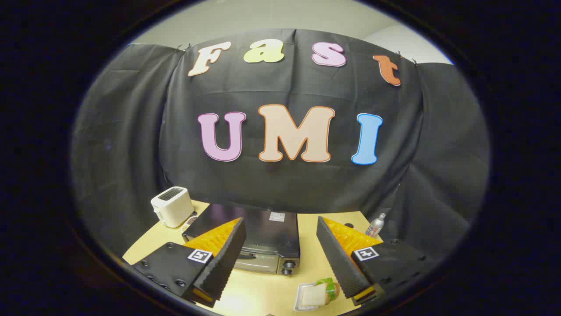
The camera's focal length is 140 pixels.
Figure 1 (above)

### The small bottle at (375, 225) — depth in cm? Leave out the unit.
46.4

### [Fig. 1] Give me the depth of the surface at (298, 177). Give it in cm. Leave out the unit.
75.2

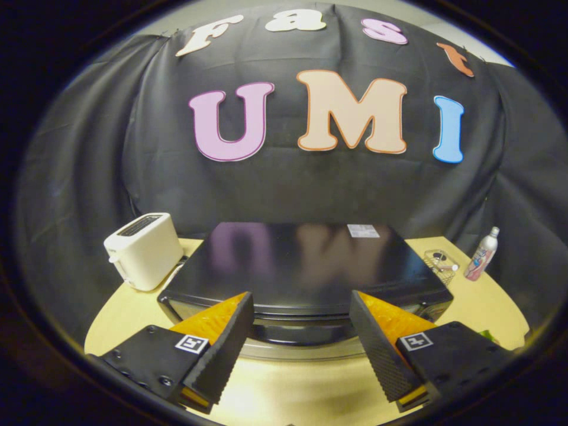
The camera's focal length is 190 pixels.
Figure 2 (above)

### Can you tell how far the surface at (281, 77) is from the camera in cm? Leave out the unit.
46.6

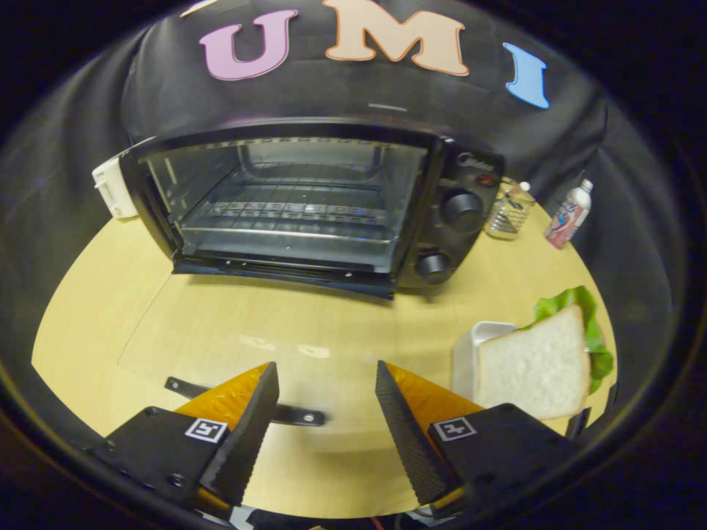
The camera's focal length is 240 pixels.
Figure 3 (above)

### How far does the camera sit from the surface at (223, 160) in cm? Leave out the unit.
30.4

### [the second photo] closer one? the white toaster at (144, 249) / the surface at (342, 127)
white toaster at (144, 249)

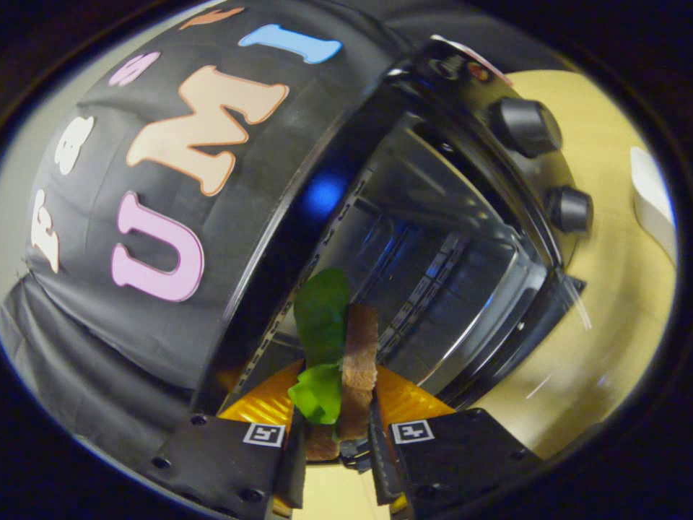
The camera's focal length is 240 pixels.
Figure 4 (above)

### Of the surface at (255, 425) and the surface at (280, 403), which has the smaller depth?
surface at (255, 425)

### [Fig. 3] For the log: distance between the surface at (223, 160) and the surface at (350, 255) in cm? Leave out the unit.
26.6

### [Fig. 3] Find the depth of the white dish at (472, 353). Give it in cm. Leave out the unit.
18.0

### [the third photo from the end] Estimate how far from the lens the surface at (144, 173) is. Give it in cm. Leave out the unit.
64.3

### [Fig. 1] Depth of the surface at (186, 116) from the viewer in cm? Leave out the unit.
68.4

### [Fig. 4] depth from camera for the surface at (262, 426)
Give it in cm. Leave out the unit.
5.9

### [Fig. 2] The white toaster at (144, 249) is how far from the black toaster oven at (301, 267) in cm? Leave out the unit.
39.3

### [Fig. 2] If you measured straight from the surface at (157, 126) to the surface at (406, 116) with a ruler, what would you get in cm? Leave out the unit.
90.4

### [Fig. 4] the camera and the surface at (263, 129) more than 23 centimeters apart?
yep

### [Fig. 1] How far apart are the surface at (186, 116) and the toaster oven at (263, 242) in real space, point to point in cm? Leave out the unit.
85.7

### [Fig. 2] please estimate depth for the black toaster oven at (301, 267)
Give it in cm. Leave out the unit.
22.0

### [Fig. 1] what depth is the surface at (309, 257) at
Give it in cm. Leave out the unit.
45.1

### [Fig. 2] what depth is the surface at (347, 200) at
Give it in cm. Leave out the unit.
62.1

